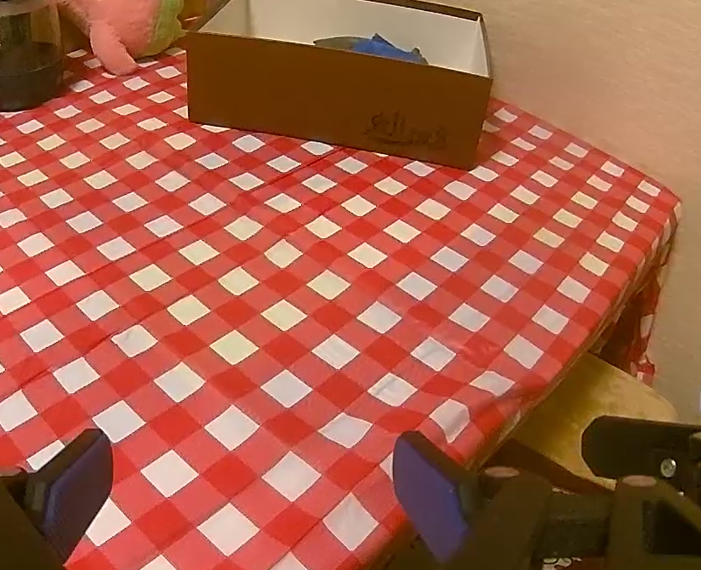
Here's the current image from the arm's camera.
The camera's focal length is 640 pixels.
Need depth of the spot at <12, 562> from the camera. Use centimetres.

7 centimetres

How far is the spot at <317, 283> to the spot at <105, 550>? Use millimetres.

289 millimetres

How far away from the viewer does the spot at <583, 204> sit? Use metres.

0.69 metres

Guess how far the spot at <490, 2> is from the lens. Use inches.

32 inches

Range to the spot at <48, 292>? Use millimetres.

491 millimetres

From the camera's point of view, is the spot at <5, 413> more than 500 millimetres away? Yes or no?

no

